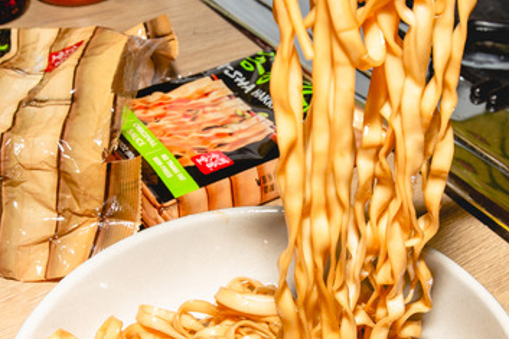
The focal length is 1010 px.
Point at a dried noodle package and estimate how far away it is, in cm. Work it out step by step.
Position in the image: (205, 140)
Endpoints: (143, 221), (271, 52)
Size in the image = √((271 − 143)² + (221 − 52)²) = 212 px
Real size ≈ 10.4 cm
Distance from the camera = focal length × real size ÷ size in the image = 1010 × 10.4 ÷ 212 = 49.5 cm
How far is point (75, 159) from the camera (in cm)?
46.5
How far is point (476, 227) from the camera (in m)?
0.475
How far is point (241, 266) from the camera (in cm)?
45.0
